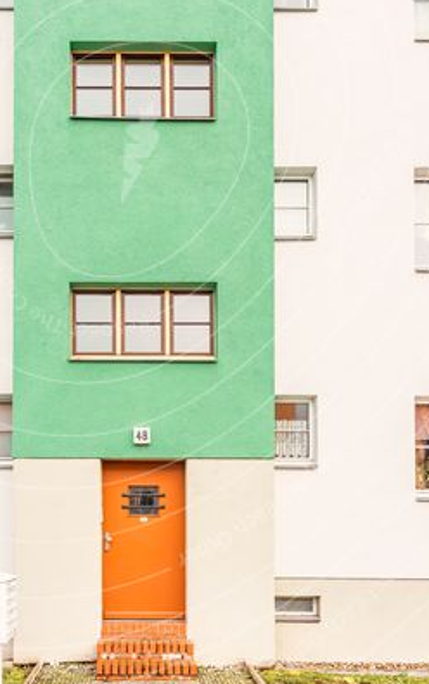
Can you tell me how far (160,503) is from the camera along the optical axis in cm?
1222

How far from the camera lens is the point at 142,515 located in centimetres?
1224

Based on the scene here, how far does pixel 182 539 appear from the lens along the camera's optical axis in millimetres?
12292

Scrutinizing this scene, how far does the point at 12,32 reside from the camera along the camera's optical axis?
38.7ft

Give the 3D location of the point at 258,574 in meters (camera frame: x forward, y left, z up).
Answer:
(12.13, -0.49, -2.63)

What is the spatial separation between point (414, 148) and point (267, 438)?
3950 mm

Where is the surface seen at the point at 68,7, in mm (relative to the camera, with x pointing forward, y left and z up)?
(11486, 1728, 3957)

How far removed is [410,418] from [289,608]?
2689 millimetres

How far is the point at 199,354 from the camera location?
12080 millimetres

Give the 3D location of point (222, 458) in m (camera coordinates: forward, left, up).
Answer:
(12.01, -0.08, -1.32)

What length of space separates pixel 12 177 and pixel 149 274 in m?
2.13

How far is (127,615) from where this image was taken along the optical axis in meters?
12.3

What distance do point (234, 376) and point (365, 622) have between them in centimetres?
331

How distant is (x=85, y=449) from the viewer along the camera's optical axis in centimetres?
1190

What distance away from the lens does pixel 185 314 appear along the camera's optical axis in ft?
39.5

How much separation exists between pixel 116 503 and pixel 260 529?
1702mm

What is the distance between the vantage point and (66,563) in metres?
12.0

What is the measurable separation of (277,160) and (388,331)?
246 cm
